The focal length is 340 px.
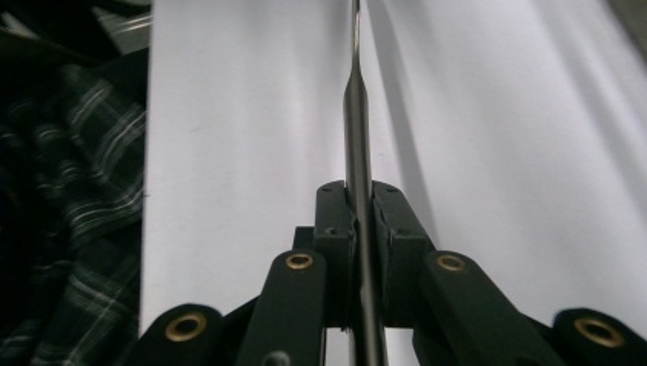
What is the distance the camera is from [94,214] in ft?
0.850

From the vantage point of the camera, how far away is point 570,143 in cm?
15.4

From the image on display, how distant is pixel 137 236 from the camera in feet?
0.885

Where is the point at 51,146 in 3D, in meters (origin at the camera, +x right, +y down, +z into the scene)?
(-0.228, -0.030, 0.277)

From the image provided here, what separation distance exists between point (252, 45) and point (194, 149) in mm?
75

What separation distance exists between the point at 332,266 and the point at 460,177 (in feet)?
0.352

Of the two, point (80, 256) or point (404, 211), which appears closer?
point (404, 211)

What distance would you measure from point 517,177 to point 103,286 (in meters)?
0.281

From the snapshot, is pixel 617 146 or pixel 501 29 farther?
pixel 501 29

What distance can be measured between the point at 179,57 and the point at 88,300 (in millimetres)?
186

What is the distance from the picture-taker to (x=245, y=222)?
0.550 ft

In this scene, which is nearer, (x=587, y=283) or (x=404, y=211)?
(x=404, y=211)

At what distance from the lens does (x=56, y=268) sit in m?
0.259

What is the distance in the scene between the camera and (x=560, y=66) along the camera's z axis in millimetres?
168

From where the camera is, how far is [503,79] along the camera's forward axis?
0.171 meters

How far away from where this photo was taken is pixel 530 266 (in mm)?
139

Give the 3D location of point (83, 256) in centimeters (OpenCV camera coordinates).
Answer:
(-18.1, 5.5, 25.0)
